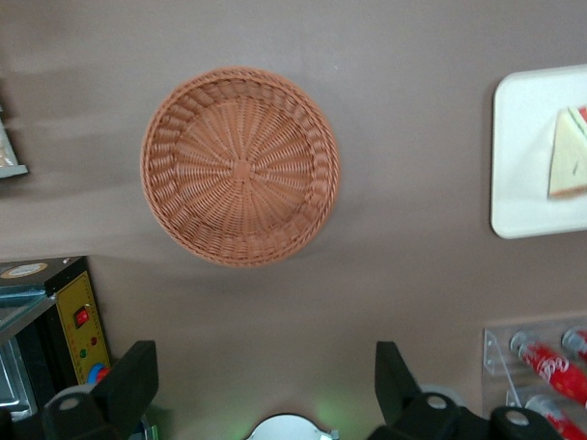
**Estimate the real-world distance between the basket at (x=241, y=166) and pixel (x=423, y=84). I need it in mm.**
311 millimetres

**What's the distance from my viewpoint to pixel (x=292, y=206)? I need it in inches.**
24.0 inches

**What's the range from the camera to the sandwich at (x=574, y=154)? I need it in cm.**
61.4 centimetres

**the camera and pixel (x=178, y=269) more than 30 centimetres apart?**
Yep

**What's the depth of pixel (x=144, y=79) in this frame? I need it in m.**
0.571 metres

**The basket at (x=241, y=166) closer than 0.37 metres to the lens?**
Nope

